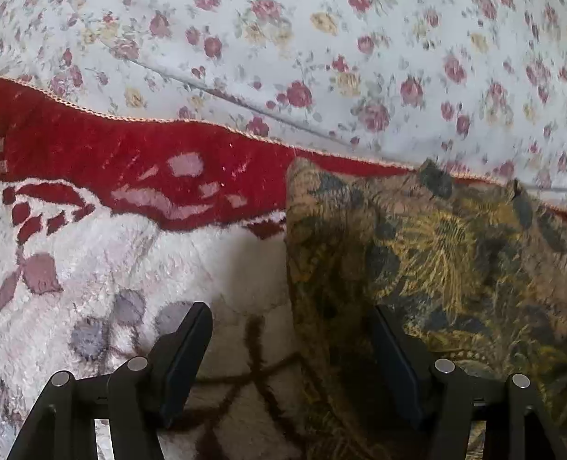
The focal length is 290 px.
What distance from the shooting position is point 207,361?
116 millimetres

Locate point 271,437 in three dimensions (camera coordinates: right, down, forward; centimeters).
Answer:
(-0.6, 8.5, 9.5)

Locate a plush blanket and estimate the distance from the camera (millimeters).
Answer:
(62, 235), 166 millimeters

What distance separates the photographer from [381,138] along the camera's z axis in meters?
0.258

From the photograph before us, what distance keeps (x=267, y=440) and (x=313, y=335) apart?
0.165ft

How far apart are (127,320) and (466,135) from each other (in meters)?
0.332

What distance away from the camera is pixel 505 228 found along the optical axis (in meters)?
0.200

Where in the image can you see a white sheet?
(339, 32)

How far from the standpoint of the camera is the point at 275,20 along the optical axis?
0.700ft

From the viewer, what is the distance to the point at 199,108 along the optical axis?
25.4cm

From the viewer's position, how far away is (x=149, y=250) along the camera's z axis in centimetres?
15.3

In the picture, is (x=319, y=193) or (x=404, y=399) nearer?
(x=404, y=399)

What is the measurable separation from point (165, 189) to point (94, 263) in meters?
0.071

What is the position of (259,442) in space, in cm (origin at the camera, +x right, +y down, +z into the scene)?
(-1.0, 8.7, 9.3)

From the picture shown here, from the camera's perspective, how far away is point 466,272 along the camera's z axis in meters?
0.136

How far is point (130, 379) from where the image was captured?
6.5 cm

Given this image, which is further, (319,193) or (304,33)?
(304,33)

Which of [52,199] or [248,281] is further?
[52,199]

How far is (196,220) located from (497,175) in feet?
1.068
